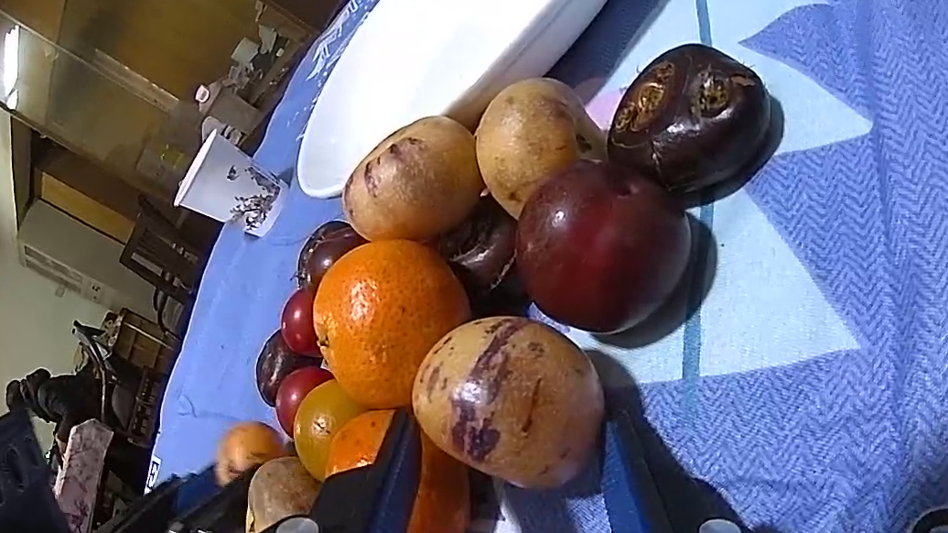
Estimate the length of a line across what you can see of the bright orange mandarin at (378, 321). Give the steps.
Actual span ≈ 4.4 cm
Edges: (336, 380), (432, 248)
Span in the image = √((432 - 336)² + (380 - 248)²) = 163 px
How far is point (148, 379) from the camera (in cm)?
314.3
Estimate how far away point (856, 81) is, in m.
0.114
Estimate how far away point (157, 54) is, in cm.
135.3
